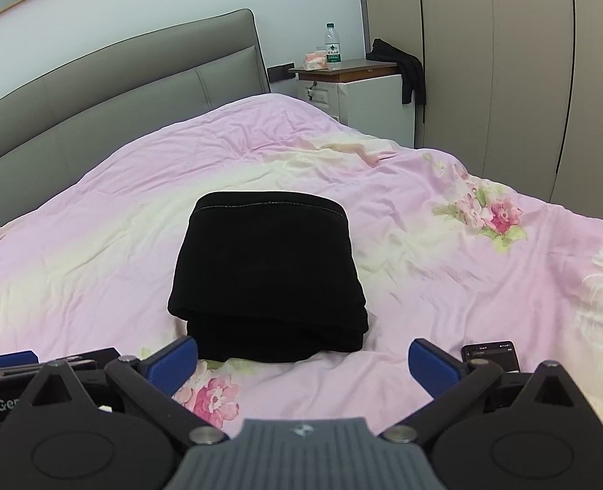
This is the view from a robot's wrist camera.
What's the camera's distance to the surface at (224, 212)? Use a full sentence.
The surface at (224, 212) has a depth from the camera of 0.439 m.
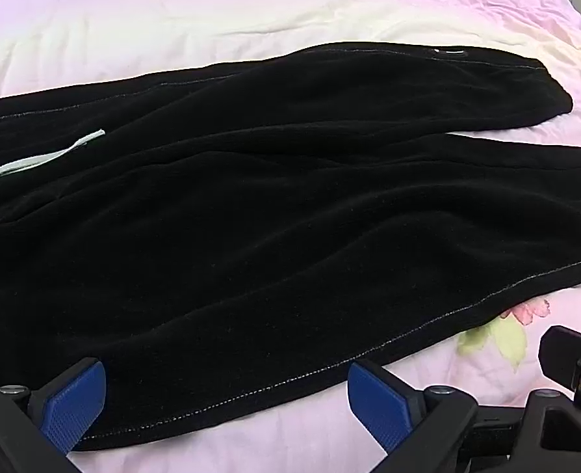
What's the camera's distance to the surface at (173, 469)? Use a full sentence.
The surface at (173, 469) has a depth from the camera of 0.252 m.
